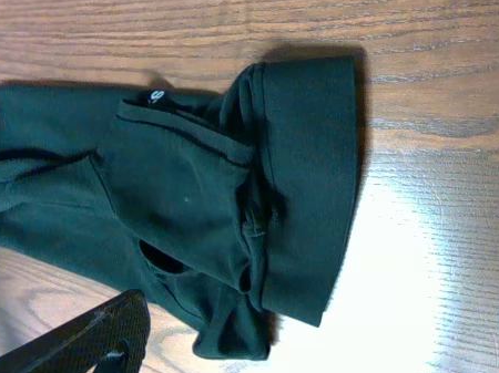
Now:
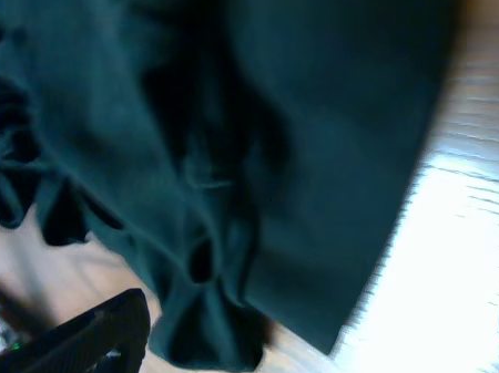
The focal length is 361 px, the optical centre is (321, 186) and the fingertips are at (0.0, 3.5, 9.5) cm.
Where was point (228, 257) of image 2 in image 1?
[258, 275]
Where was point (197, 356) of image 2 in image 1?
[234, 348]
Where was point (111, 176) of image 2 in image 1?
[181, 240]
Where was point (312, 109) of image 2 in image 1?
[300, 193]
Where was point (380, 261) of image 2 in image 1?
[340, 267]
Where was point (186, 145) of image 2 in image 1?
[245, 215]
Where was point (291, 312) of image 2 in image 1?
[291, 305]
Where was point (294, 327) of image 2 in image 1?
[294, 314]
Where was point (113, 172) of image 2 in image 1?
[182, 237]
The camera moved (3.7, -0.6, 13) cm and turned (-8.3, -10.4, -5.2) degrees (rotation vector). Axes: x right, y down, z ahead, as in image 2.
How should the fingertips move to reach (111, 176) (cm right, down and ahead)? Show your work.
Match in image 1: (181, 240)
Lens distortion: small
Without the rotation = (181, 240) rotated by (8.3, 10.4, 5.2) degrees = (251, 177)
Parallax in x = 251 − 111 = 140 px
Pixels from centre = 251 − 321 = -70 px
Depth = (focal length × move right − pixels from centre × move ahead) / parallax = (361 × 3.7 − (-70) × 13) / 140 = (1335.7 − (-910)) / 140 = 2245.7 / 140 = 16.0 cm
Right of the camera = (x − centre x) × depth / focal length = (111 − 321) × 16.0 / 361 = -9.3 cm
Down from the camera = (y − centre y) × depth / focal length = (176 − 186) × 16.0 / 361 = -0.4 cm
Offset = (right, down, depth) − fingertips = (-9.3, -0.4, 16.0) − (0.0, 3.5, 9.5) = (-9.3, -3.9, 6.5) cm
Would the fingertips close on that exact spot? no
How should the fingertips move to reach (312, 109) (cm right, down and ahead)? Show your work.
Match in image 1: (300, 193)
Lens distortion: small
Without the rotation = (300, 193) rotated by (8.3, 10.4, 5.2) degrees = (368, 141)
Parallax in x = 368 − 312 = 56 px
Pixels from centre = 368 − 321 = 47 px
Depth = (focal length × move right − pixels from centre × move ahead) / parallax = (361 × 3.7 − 47 × 13) / 56 = (1335.7 − 611) / 56 = 724.7 / 56 = 12.9 cm
Right of the camera = (x − centre x) × depth / focal length = (312 − 321) × 12.9 / 361 = -0.3 cm
Down from the camera = (y − centre y) × depth / focal length = (109 − 186) × 12.9 / 361 = -2.8 cm
Offset = (right, down, depth) − fingertips = (-0.3, -2.8, 12.9) − (0.0, 3.5, 9.5) = (-0.3, -6.3, 3.4) cm
Would the fingertips close on that exact spot? no
